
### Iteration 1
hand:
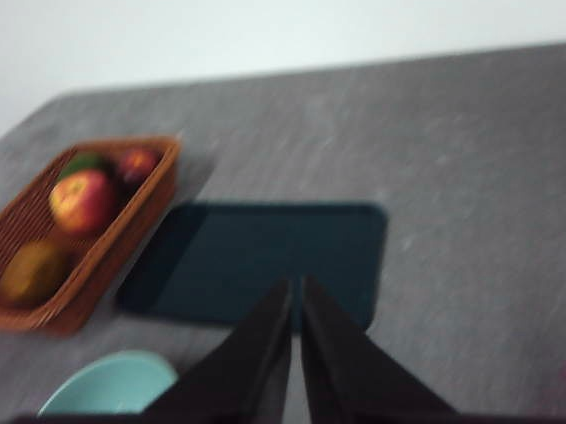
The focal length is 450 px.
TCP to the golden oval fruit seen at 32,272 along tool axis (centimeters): 29.7
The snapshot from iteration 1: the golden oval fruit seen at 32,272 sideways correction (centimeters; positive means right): -26.9

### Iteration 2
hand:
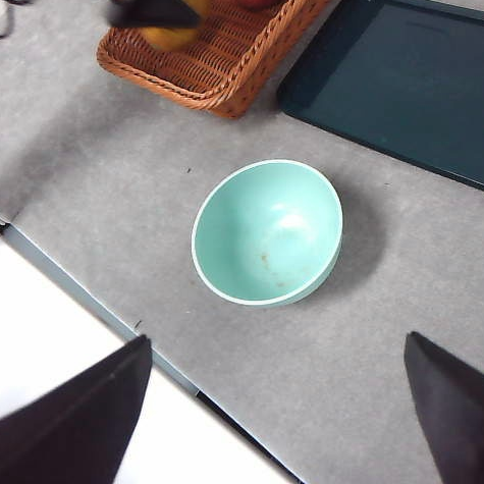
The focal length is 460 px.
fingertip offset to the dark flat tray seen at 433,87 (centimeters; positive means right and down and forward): 13.7, -4.9, 32.4

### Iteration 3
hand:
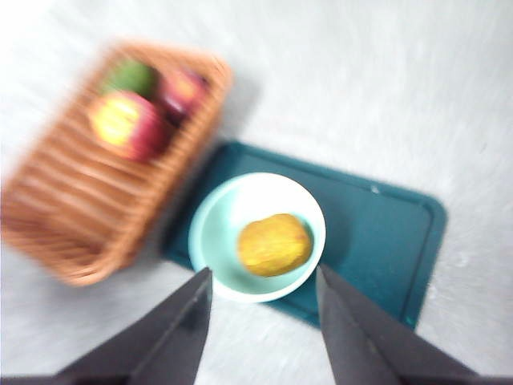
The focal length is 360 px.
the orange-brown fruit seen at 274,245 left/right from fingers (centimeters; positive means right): 1.0
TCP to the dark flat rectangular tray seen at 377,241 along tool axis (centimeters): 21.1
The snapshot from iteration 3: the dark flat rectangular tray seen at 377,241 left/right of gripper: right
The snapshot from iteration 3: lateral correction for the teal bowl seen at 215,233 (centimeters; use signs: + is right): -4.8
